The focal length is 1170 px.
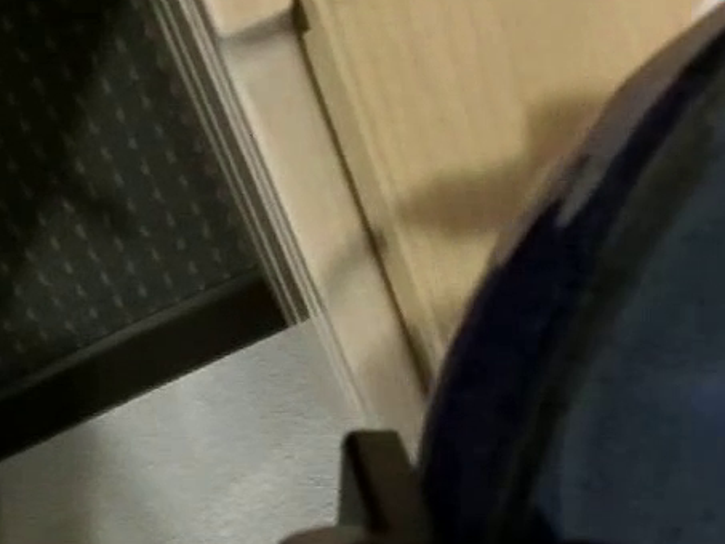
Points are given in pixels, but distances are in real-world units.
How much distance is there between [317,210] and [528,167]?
0.177ft

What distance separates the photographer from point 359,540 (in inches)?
5.28

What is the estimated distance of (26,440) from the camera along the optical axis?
1.057 metres

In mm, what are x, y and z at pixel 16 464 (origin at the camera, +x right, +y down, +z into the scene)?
(-313, 175, 1030)

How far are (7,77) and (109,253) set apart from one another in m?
0.186

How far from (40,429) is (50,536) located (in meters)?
0.159

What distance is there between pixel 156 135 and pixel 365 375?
0.752 m

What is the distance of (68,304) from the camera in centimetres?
109.0

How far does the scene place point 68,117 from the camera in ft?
3.342

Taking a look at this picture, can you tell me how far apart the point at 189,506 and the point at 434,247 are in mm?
667

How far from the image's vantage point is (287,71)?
28.0 cm

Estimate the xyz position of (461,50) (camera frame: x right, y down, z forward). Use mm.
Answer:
(21, -48, 269)

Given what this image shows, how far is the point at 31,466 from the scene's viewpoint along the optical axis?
1.023m

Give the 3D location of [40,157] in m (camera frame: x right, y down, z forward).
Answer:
(-0.284, -0.101, 1.026)

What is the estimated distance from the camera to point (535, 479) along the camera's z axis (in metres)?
0.145

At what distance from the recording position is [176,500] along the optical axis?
3.023 feet

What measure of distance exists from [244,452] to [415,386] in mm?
647

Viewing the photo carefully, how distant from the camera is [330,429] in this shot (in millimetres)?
941
